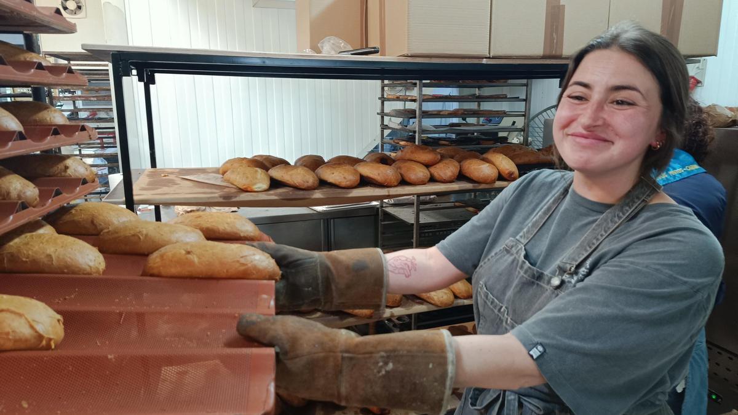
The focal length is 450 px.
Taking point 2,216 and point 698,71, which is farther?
point 698,71

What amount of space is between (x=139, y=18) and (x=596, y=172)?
4349 millimetres

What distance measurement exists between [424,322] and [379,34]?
1.85m

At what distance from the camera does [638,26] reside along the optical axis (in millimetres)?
1042

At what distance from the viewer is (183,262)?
93 centimetres

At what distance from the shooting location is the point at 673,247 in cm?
91

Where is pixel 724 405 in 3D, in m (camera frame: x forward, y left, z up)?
(2.21, -1.73, -0.96)

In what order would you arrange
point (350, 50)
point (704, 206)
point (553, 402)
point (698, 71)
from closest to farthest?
1. point (553, 402)
2. point (704, 206)
3. point (350, 50)
4. point (698, 71)

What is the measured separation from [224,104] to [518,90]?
3011 millimetres

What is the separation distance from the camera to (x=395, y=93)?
4.70 meters

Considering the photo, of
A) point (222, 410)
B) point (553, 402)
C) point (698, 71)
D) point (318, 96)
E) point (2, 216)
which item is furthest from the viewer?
point (318, 96)

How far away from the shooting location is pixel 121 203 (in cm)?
229

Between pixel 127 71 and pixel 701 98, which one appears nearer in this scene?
pixel 127 71

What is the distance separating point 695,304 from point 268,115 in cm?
434

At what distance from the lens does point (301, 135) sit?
491 centimetres

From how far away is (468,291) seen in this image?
2.68 meters

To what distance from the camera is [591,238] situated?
41.3 inches

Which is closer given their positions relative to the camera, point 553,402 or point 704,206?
point 553,402

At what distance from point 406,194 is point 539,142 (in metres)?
2.43

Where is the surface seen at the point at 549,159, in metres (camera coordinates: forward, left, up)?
(2.78, -1.10, 0.29)

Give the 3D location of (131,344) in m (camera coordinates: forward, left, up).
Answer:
(0.69, 0.36, -0.21)

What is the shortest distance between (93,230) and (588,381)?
3.93 ft

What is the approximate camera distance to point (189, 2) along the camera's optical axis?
14.0 feet
